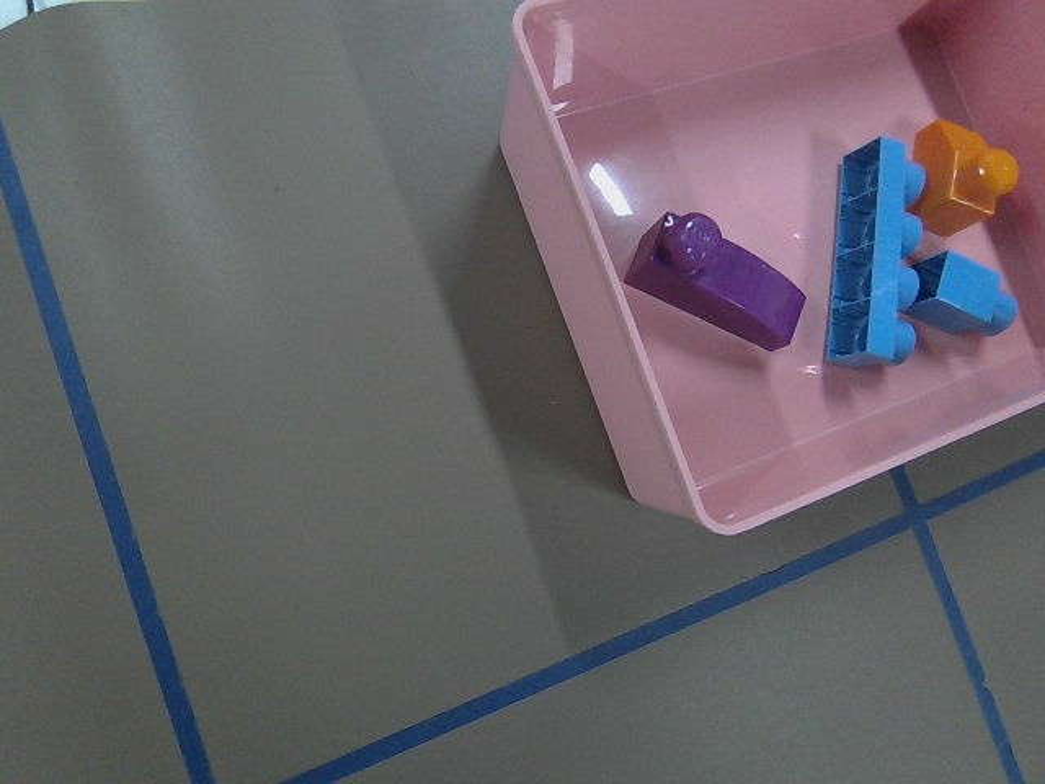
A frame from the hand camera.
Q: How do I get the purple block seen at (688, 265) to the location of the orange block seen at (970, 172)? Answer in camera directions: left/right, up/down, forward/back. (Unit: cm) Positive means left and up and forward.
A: -16.6, 5.9, 3.8
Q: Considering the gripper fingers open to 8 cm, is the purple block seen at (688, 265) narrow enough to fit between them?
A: yes
